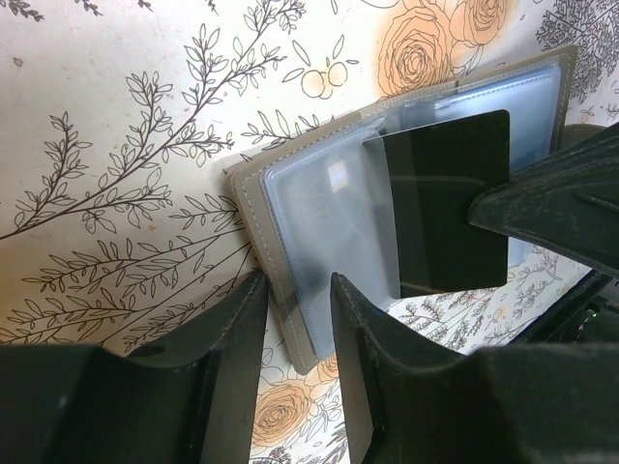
Find the depth of the open grey wallet at pixel (253, 207). Roughly is fine. 129 millimetres
Let me know the depth of the surface at (312, 123). Roughly is fine. 137 millimetres
Next: the surface at (401, 106) or the surface at (100, 265), which is closer to the camera? the surface at (100, 265)
From where the camera sits, does the surface at (95, 320) lie nearer than the black card at pixel (444, 207)? Yes or no? yes
What's the depth to the surface at (198, 163)? Roughly is fine. 122 millimetres
Let me know the depth of the surface at (402, 133). Roughly is fine. 146 millimetres
Find the depth of the surface at (460, 157). Roughly is fine. 147 millimetres
